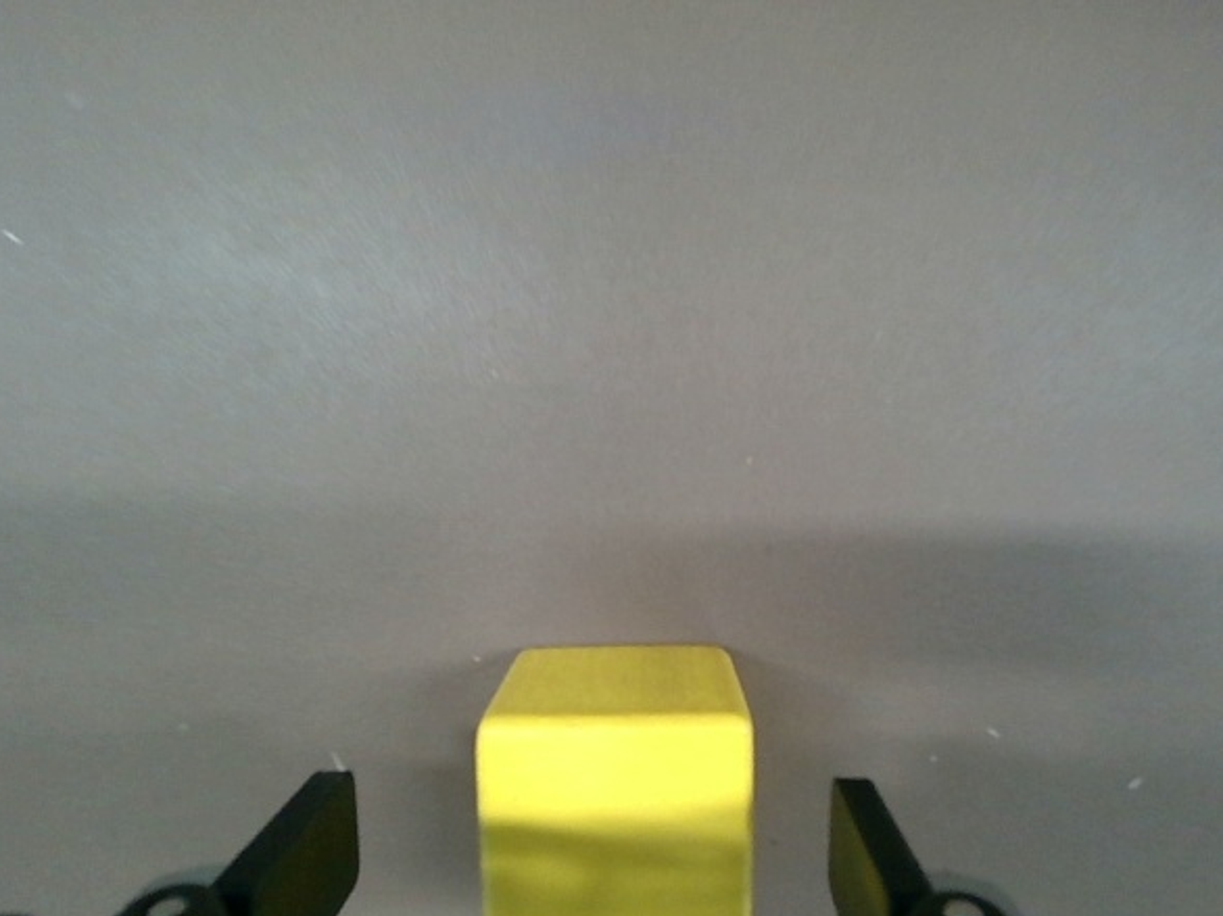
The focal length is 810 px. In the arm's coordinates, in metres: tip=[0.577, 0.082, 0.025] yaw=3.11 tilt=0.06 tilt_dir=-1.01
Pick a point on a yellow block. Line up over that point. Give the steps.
Yellow block: at (618, 837)
Going straight down, the gripper lands at: (601, 798)
Offset right in the picture ≈ 0.005 m
Offset up in the picture ≈ 0.001 m
Picture right, in the arm's axes = (cos(yaw), sin(yaw)) = (cos(3.11), sin(3.11)) = (-1.000, 0.032)
Picture up, in the arm's axes = (-sin(yaw), cos(yaw)) = (-0.032, -1.000)
Move = offset right × picture right + offset up × picture up = 0.005 × (-1.000, 0.032) + 0.001 × (-0.032, -1.000) = (-0.005, -0.001) m
Target = tip + move = (0.577, 0.082) + (-0.005, -0.001) = (0.572, 0.081) m
Length of the move = √((-0.005)² + (-0.001)²) = 0.005 m
Lined up before moving (within 0.02 m)? 0.005 < 0.02, so yes
